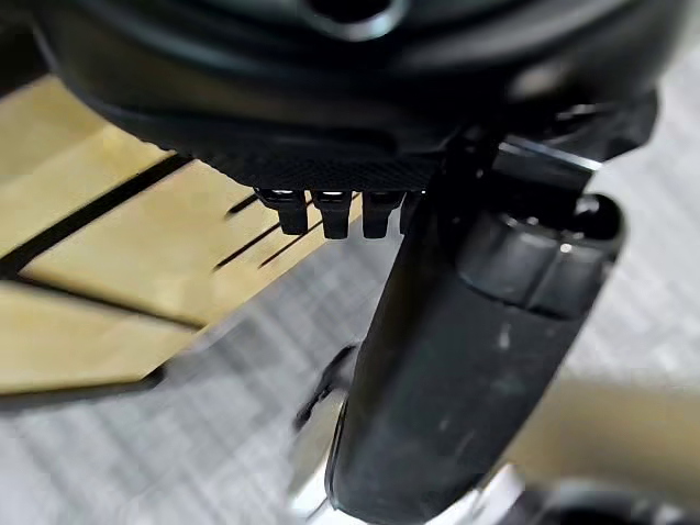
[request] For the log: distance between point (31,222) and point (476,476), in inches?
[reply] It comes to 8.3 in.
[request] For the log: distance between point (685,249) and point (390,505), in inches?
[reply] It comes to 39.6 in.
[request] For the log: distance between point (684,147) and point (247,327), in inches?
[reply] It comes to 44.4 in.
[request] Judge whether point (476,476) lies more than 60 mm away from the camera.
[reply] Yep.
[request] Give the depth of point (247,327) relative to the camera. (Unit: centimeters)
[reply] About 62.1 cm.
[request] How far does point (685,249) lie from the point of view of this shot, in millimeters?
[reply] I'd estimate 740 mm.
